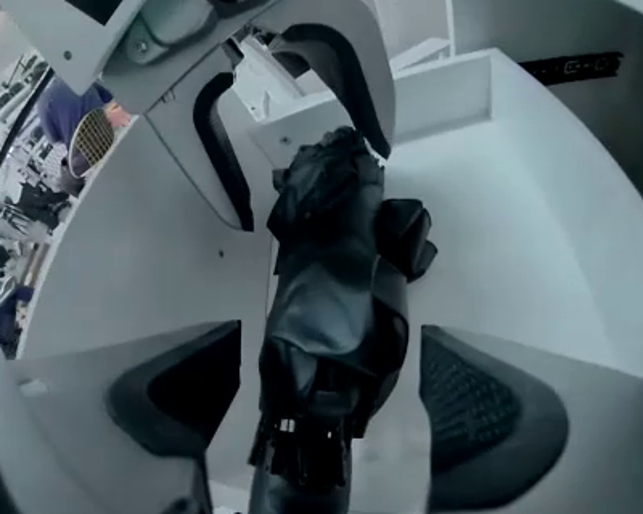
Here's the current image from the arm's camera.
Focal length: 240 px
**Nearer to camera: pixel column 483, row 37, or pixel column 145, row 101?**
pixel column 145, row 101

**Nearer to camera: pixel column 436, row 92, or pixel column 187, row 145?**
pixel column 187, row 145

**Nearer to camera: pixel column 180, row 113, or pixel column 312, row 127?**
pixel column 180, row 113

